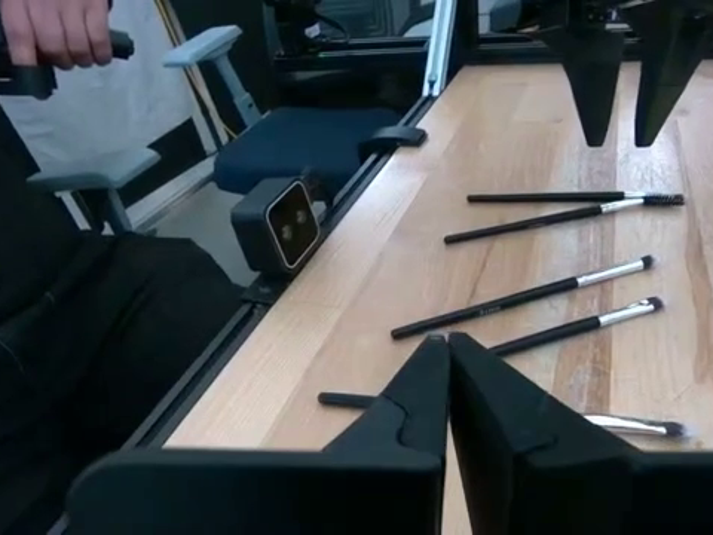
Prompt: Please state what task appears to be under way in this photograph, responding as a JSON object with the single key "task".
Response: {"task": "picking up or sorting makeup brushes on a wooden table"}

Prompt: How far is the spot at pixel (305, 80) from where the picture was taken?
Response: 52.8 inches

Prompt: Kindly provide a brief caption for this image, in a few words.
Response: Robot gripper above brushes on a wooden tabletop

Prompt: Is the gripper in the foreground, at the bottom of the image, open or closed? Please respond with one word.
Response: Closed

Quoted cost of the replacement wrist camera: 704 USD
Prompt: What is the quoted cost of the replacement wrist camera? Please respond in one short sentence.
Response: The quoted cost is 704 USD.

